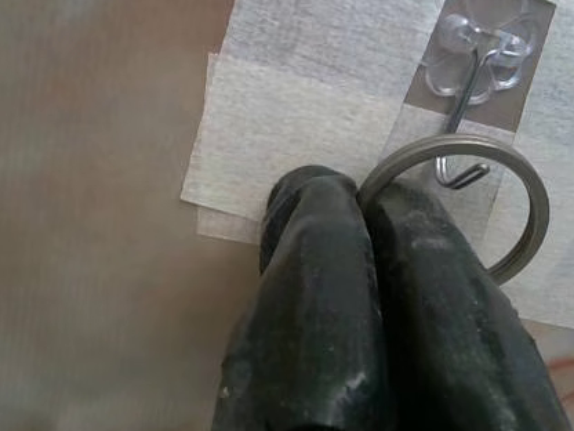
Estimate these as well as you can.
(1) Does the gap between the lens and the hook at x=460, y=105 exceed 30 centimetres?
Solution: no
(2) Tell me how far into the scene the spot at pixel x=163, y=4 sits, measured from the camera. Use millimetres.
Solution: 93 millimetres
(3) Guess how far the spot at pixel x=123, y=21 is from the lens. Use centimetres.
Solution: 9.4 centimetres
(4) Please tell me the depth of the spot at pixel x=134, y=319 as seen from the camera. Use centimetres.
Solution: 12.0 centimetres
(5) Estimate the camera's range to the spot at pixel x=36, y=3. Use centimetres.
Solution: 9.0 centimetres
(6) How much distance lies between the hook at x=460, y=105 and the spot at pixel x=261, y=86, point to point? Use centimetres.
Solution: 4.0 centimetres
